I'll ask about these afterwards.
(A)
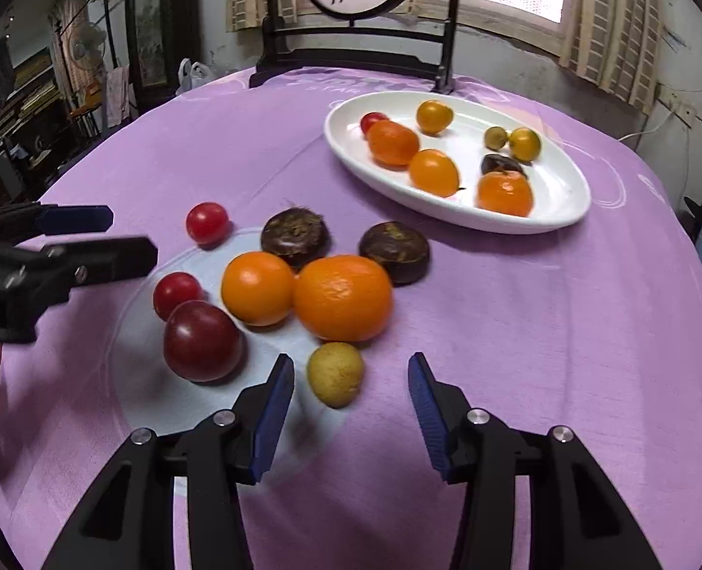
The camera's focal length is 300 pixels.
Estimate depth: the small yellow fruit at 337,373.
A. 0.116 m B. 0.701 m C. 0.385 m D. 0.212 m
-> A
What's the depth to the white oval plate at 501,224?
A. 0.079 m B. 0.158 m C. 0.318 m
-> B
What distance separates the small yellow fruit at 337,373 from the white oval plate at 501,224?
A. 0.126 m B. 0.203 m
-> A
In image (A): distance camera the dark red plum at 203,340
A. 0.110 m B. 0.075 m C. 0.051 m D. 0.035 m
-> A
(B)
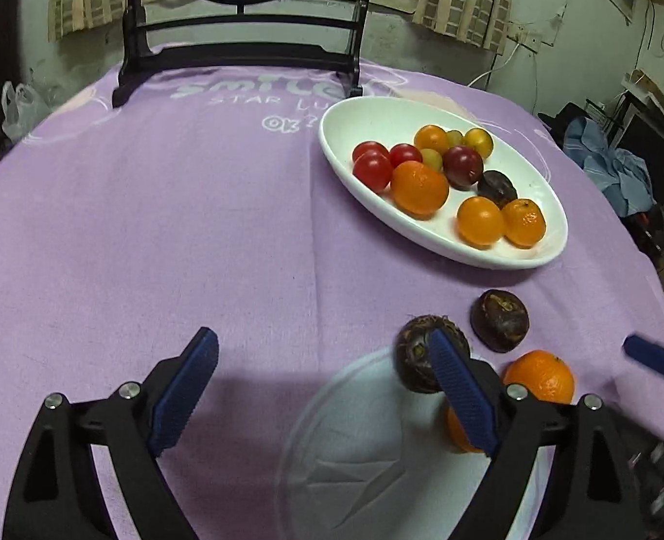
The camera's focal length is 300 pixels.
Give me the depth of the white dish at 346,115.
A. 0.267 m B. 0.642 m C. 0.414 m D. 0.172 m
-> A
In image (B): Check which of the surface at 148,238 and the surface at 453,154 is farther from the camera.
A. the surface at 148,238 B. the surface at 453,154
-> B
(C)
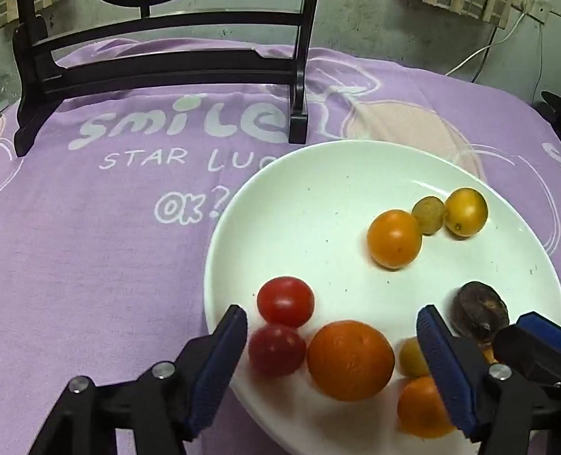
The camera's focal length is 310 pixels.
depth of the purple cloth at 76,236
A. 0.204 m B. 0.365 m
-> A
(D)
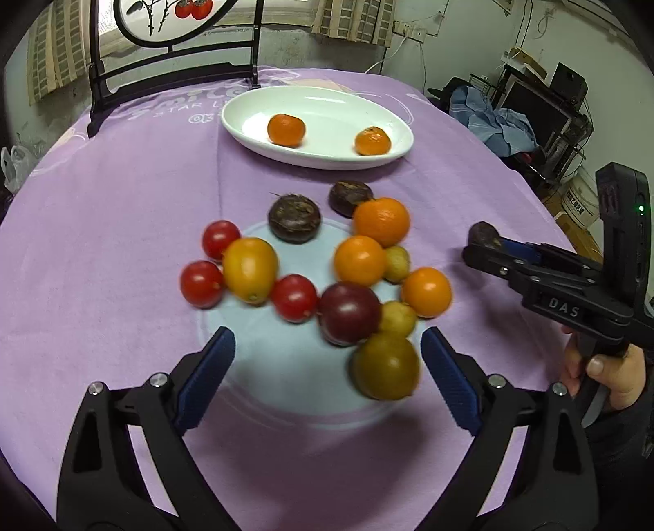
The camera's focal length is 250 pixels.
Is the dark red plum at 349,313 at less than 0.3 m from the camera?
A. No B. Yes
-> B
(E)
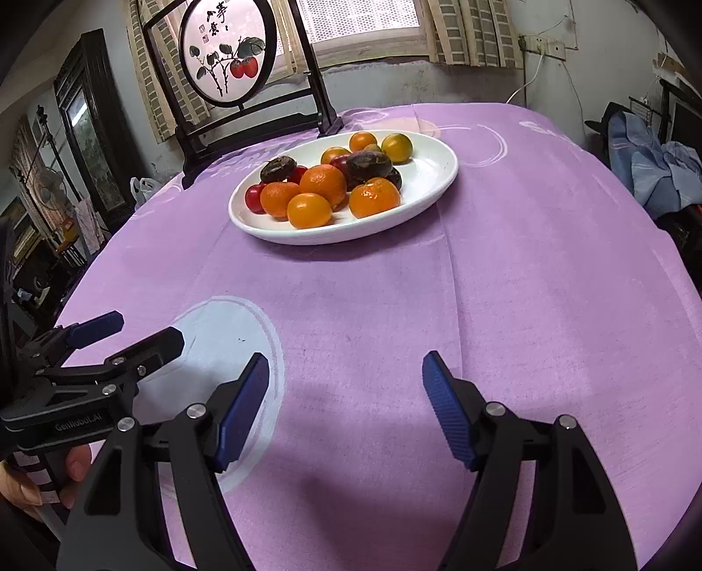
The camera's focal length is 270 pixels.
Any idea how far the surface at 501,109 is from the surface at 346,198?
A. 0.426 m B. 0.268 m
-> A
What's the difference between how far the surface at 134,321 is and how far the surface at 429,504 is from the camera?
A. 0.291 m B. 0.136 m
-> B
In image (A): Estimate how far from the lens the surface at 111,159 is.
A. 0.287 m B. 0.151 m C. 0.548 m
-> A
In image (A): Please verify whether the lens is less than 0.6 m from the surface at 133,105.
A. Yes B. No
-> B
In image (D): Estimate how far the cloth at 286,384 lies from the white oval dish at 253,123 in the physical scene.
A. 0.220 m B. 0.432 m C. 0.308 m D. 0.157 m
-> C
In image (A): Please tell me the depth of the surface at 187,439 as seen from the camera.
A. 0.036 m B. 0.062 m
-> B
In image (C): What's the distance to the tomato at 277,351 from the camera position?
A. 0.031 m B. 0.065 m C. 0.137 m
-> C
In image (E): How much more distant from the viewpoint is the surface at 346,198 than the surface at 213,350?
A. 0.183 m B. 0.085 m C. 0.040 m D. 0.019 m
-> B
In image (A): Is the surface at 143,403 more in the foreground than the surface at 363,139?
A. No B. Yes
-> B
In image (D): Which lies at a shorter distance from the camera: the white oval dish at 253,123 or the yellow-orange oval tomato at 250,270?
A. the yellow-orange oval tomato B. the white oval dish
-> A
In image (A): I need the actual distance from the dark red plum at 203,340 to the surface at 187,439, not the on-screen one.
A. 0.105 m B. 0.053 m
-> B
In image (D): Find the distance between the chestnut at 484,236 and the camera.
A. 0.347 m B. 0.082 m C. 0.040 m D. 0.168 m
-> D
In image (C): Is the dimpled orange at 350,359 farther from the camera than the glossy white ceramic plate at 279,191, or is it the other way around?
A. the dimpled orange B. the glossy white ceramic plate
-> B
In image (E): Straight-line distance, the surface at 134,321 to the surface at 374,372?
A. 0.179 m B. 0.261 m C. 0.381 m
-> B
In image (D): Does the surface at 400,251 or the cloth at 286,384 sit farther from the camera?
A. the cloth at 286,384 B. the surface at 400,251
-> B
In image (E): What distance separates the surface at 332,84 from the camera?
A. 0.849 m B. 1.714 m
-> A
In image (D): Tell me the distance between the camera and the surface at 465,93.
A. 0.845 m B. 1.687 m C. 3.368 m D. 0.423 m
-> A
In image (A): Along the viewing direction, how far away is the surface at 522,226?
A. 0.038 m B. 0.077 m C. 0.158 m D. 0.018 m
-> C
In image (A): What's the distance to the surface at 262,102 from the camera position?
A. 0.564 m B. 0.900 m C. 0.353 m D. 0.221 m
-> C
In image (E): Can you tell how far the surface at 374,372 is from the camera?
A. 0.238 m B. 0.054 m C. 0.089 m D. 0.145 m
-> D
